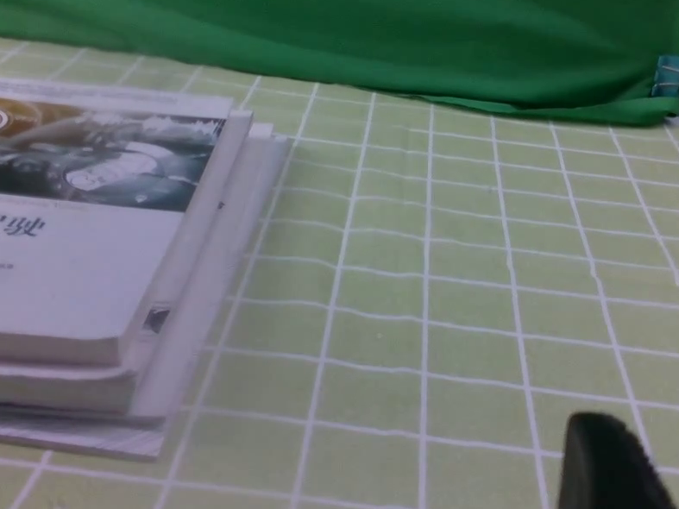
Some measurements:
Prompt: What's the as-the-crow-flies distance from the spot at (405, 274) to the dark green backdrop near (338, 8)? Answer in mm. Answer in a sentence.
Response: The direct distance between the spot at (405, 274) and the dark green backdrop near (338, 8) works out to 279 mm.

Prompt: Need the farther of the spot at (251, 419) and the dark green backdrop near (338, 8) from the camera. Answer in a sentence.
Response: Measured from the camera, the farther of the spot at (251, 419) and the dark green backdrop near (338, 8) is the dark green backdrop near (338, 8).

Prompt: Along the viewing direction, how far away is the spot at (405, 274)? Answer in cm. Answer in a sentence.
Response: The distance from the camera to the spot at (405, 274) is 41.5 cm.

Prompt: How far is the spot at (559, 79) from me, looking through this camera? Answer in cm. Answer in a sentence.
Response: From the viewpoint of this photo, the spot at (559, 79) is 60.2 cm away.

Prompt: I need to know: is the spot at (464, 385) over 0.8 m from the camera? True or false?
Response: False

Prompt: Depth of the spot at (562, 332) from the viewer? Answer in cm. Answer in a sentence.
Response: Seen from the camera, the spot at (562, 332) lies at a depth of 38.0 cm.

